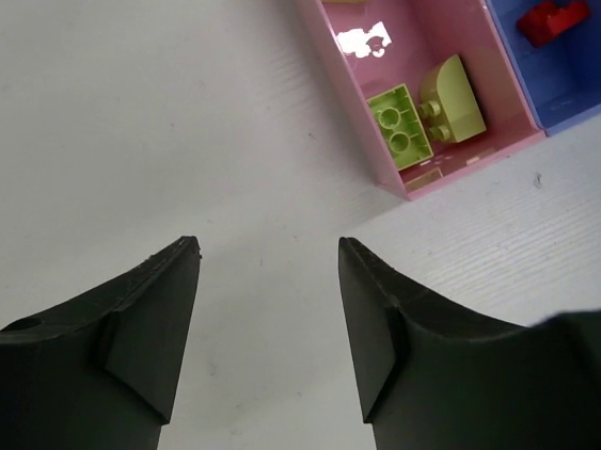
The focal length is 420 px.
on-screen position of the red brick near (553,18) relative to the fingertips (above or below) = above
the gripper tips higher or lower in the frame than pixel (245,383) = higher
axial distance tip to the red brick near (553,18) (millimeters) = 145
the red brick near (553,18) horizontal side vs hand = right
